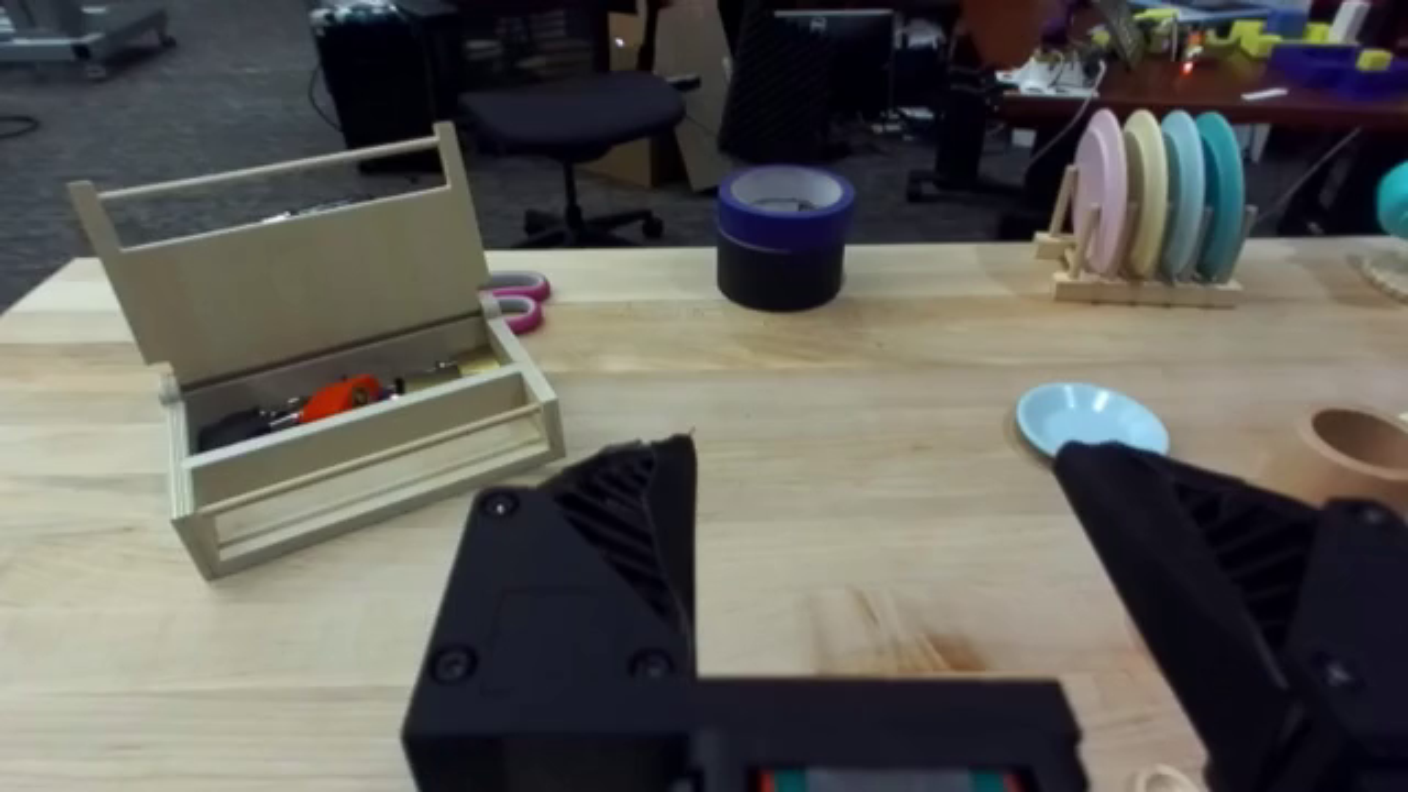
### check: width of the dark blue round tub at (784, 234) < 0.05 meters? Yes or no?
no

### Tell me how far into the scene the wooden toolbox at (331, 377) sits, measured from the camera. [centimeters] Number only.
46.9

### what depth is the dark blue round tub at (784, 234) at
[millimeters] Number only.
541

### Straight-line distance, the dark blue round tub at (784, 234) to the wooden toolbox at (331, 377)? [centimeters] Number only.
29.9

